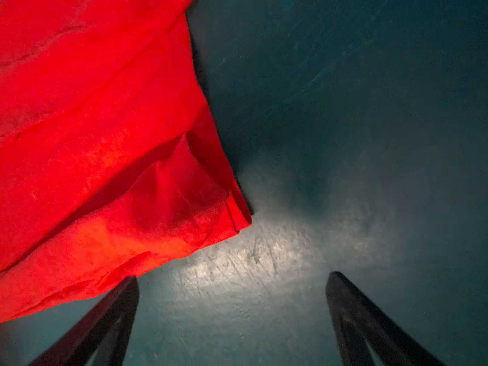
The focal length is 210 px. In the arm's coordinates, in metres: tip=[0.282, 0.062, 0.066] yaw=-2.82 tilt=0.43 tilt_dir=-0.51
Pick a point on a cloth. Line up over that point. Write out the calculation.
Cloth: pixel (84, 186)
Spot straight below the gripper: (243, 239)
Error right in the picture: about -0.141 m
Error up in the picture: about 0.029 m
Picture right, in the arm's axes = (cos(yaw), sin(yaw)) = (cos(-2.82), sin(-2.82)) = (-0.949, -0.316)
Picture up, in the arm's axes = (-sin(yaw), cos(yaw)) = (0.316, -0.949)
Move = error right * picture right + error up * picture up = -0.141 * (-0.949, -0.316) + 0.029 * (0.316, -0.949) = (0.143, 0.017) m
New position = tip + move = (0.282, 0.062) + (0.143, 0.017) = (0.425, 0.079) m
Length of the move = sqrt(0.143^2 + 0.017^2) = 0.144 m
Already lined up (within 0.02 m)? 0.144 >= 0.02, so no
